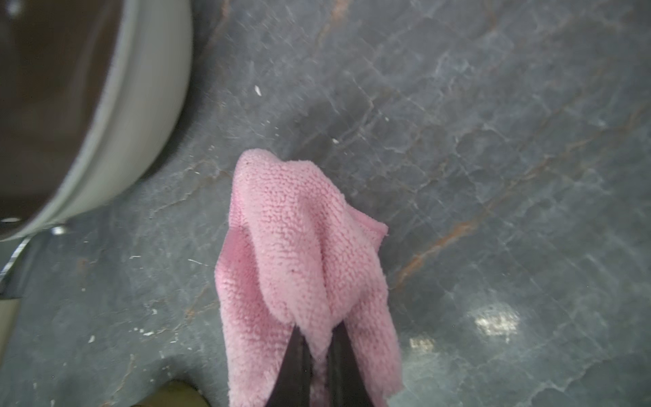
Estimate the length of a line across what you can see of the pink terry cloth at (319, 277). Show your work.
Physical size ≈ 7.1 cm
Edges: (216, 288), (381, 271)
Apparent size = √((381 − 216)² + (288 − 271)²) = 166 px
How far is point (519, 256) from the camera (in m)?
0.126
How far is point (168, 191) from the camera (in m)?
0.226
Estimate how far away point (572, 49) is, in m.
0.122
